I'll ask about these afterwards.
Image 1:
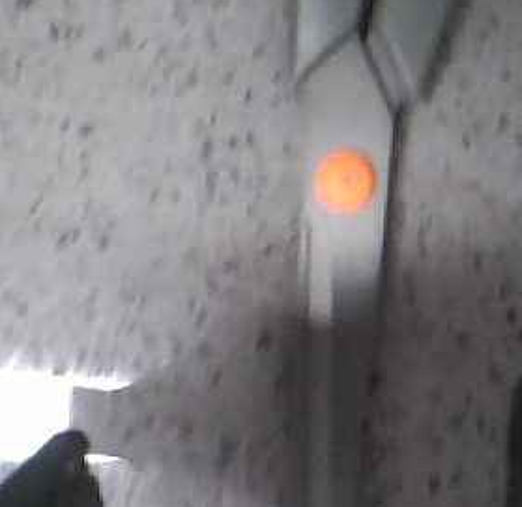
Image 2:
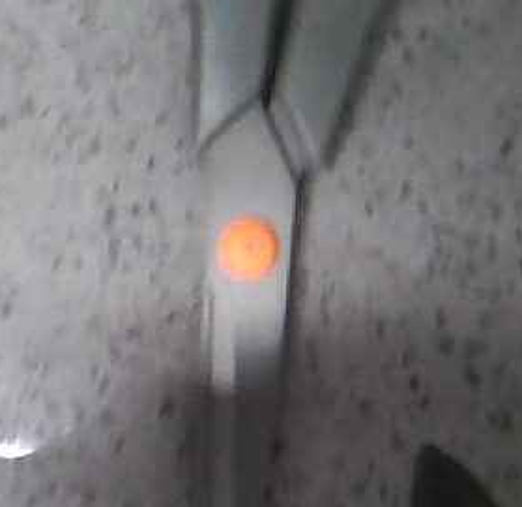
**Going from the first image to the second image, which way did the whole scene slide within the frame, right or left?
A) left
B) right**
A

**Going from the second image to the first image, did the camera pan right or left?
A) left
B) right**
A

